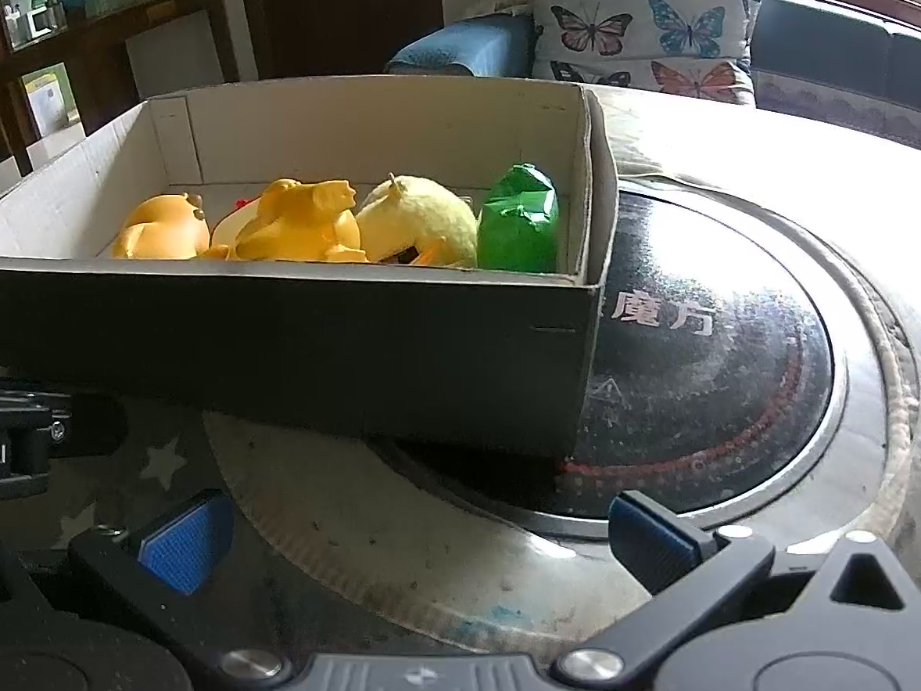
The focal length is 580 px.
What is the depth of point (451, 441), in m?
0.188
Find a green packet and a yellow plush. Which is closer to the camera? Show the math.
Green packet: at (519, 220), depth ≈ 16.7 cm
Yellow plush: at (421, 220), depth ≈ 19.7 cm
Comparison: 16.7 < 19.7
Answer: green packet
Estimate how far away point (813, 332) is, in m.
0.219
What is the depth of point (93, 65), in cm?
225.3
